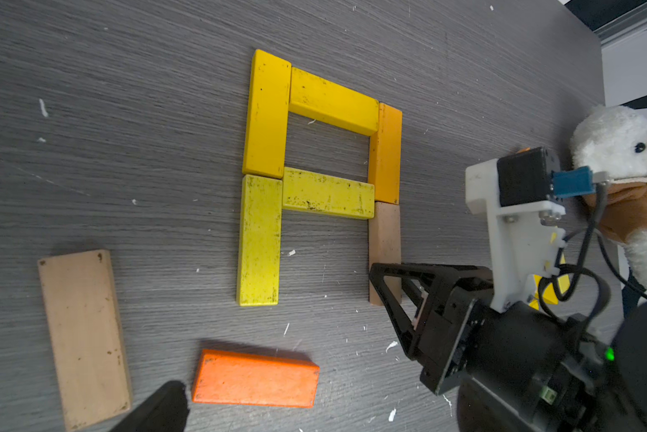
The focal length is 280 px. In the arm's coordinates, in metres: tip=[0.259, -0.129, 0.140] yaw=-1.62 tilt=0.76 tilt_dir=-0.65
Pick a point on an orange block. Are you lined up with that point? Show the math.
Orange block: at (238, 378)
Going straight down, the gripper lands at: (232, 335)
Gap right in the image: about 0.002 m
Gap up in the image: about -0.025 m
Image right, in the arm's axes = (cos(yaw), sin(yaw)) = (cos(-1.62), sin(-1.62)) = (-0.049, -0.999)
Image up, in the arm's axes = (-sin(yaw), cos(yaw)) = (0.999, -0.049)
Move = gap right * image right + gap up * image up = 0.002 * (-0.049, -0.999) + (-0.025) * (0.999, -0.049) = (-0.025, -0.001) m
Goal = tip + move = (0.259, -0.129) + (-0.025, -0.001) = (0.234, -0.130) m
Distance to move = sqrt((-0.025)^2 + (-0.001)^2) = 0.025 m
Lined up (within 0.02 m)? 0.025 >= 0.02, so no
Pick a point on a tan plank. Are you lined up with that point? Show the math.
Tan plank: at (77, 277)
Going straight down, the gripper lands at: (232, 335)
Gap right in the image: about -0.089 m
Gap up in the image: about 0.039 m
Image right, in the arm's axes = (cos(yaw), sin(yaw)) = (cos(-1.62), sin(-1.62)) = (-0.049, -0.999)
Image up, in the arm's axes = (-sin(yaw), cos(yaw)) = (0.999, -0.049)
Move = gap right * image right + gap up * image up = -0.089 * (-0.049, -0.999) + 0.039 * (0.999, -0.049) = (0.043, 0.087) m
Goal = tip + move = (0.259, -0.129) + (0.043, 0.087) = (0.302, -0.042) m
Distance to move = sqrt(0.043^2 + 0.087^2) = 0.097 m
Lined up (within 0.02 m)? 0.097 >= 0.02, so no
